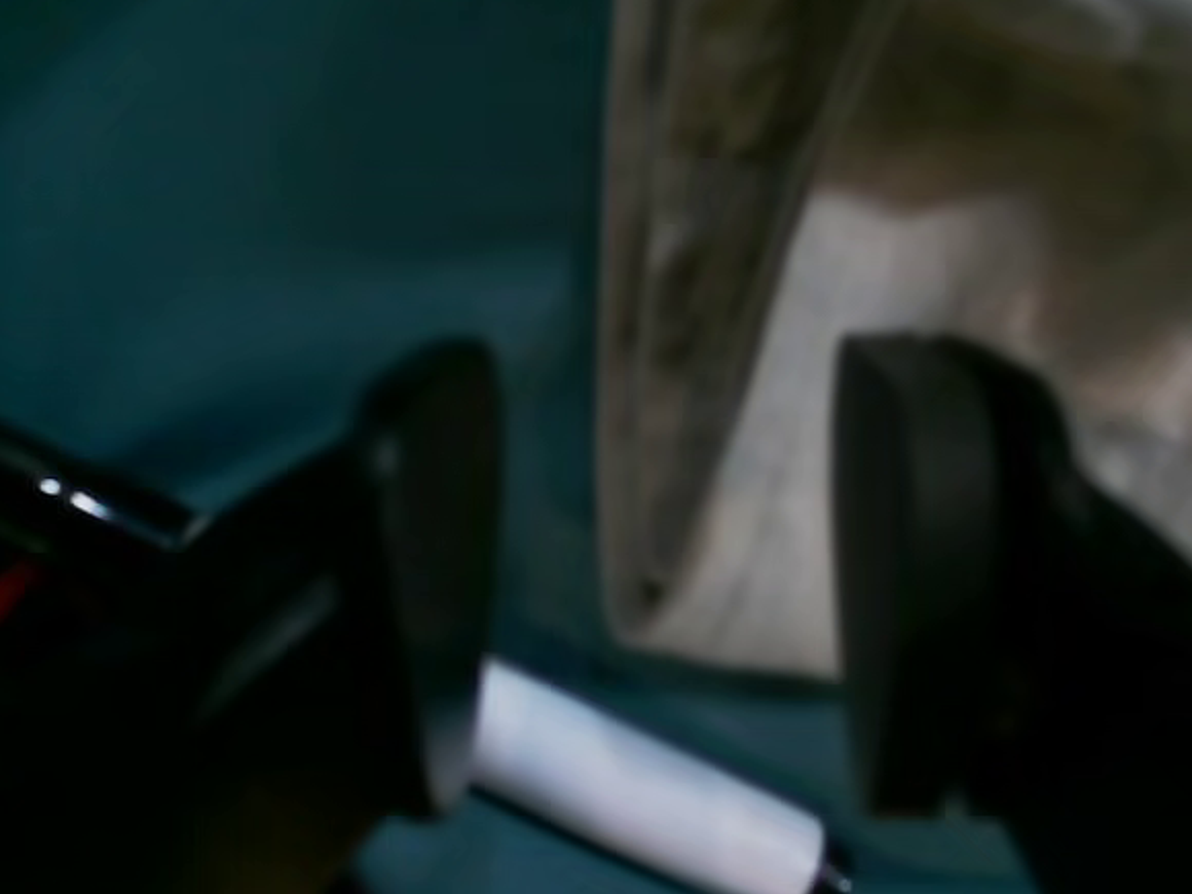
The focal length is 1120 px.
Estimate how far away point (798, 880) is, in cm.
16.1
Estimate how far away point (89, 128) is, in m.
0.148
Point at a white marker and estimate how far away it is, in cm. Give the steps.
Location: (652, 802)
Opposite edges: (624, 860), (680, 748)
Size in the image = √((680 − 624)² + (860 − 748)²) = 125 px
True size ≈ 1.7 cm
Depth = focal length × true size ÷ size in the image = 1120 × 1.7 ÷ 125 = 15.2 cm
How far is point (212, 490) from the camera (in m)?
0.158
